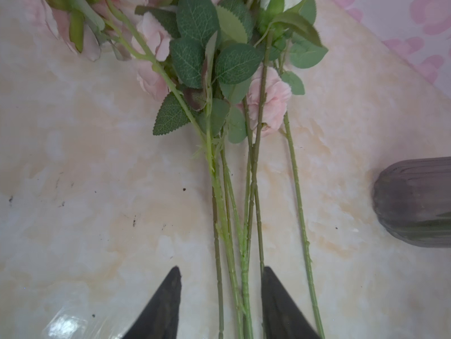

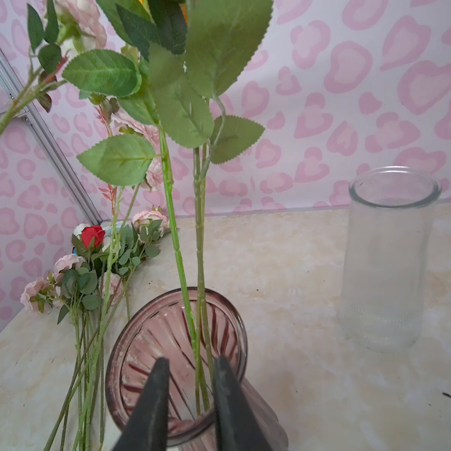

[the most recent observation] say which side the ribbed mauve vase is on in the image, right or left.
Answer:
Left.
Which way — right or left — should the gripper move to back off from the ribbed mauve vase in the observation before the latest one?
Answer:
Left.
